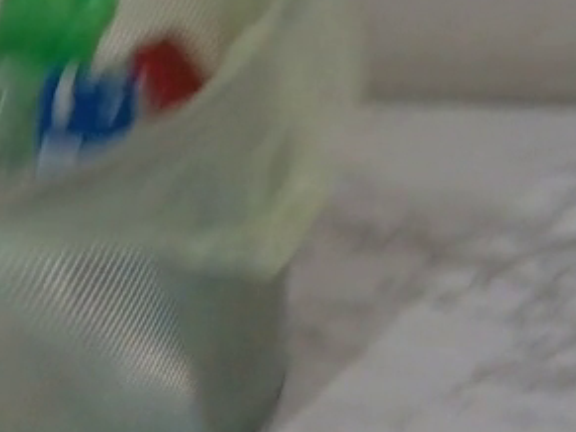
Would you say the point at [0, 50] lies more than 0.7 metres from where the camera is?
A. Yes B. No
B.
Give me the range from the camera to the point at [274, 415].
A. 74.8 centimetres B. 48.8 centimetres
B.
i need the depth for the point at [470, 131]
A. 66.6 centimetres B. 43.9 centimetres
A.
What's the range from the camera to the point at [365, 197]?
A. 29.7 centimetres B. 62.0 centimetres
B.
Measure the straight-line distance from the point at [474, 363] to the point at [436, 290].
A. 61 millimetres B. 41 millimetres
A.
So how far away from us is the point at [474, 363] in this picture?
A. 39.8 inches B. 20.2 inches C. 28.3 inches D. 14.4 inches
B.
